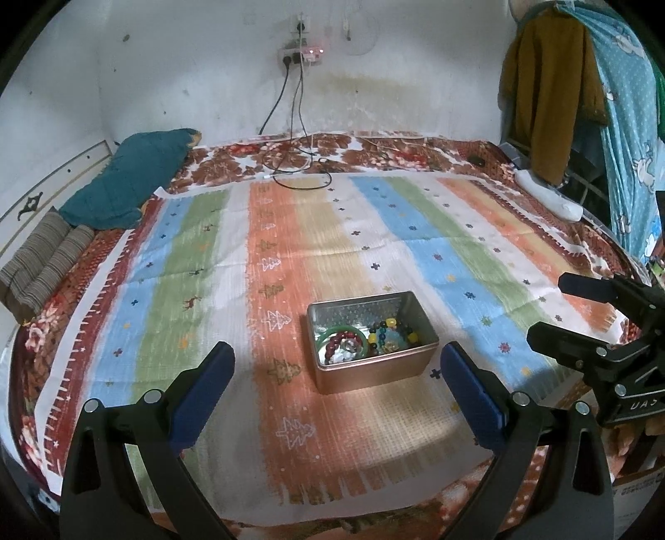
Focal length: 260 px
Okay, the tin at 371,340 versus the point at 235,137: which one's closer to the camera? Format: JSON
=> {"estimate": "tin at 371,340"}
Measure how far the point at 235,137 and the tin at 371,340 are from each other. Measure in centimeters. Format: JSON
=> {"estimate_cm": 106.1}
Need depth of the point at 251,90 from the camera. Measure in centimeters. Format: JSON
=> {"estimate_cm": 83.2}
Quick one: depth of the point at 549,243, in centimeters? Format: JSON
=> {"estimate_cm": 59.6}
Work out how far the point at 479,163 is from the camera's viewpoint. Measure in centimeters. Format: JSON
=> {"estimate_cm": 101.7}
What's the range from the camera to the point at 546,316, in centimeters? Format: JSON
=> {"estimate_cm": 37.5}
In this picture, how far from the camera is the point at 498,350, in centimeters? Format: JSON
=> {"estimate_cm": 32.5}
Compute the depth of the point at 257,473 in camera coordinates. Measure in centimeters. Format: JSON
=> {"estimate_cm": 19.3}
